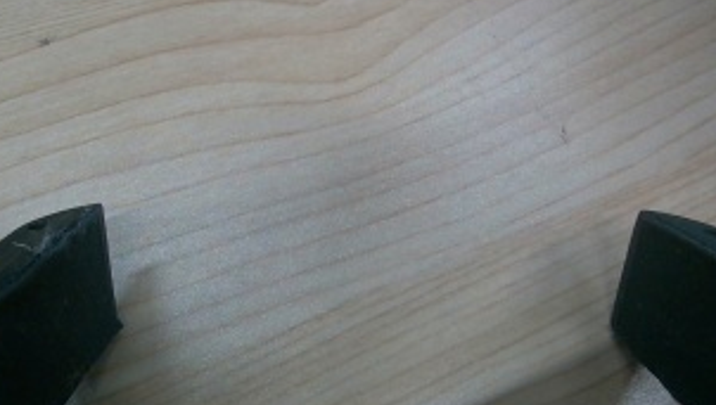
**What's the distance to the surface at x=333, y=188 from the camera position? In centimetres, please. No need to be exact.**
11 centimetres

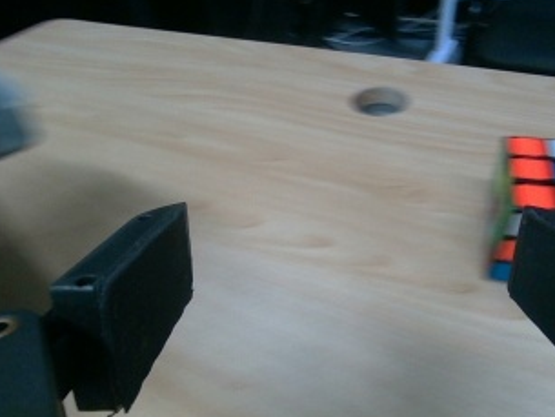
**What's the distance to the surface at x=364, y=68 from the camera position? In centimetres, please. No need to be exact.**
39 centimetres

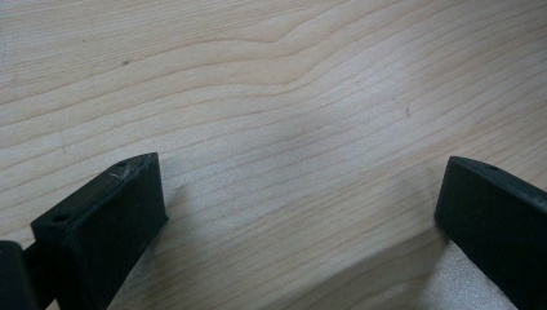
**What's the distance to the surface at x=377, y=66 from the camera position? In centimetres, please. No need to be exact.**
12 centimetres

